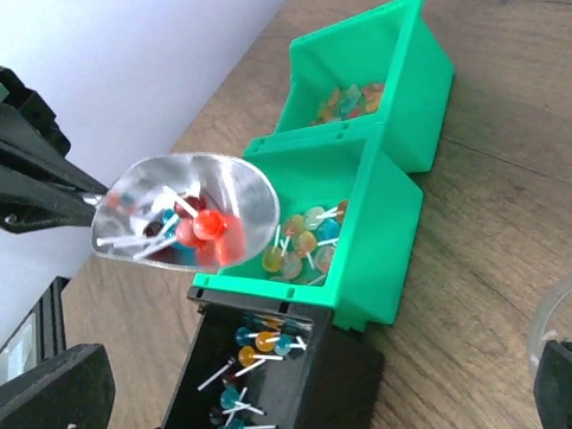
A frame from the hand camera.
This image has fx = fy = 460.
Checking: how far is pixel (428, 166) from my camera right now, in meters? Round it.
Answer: 0.35 m
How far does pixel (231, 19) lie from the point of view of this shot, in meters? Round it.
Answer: 0.73 m
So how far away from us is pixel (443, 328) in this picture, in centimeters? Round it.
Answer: 29 cm
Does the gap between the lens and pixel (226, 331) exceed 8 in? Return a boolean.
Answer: true
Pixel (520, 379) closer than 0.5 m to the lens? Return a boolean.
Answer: true
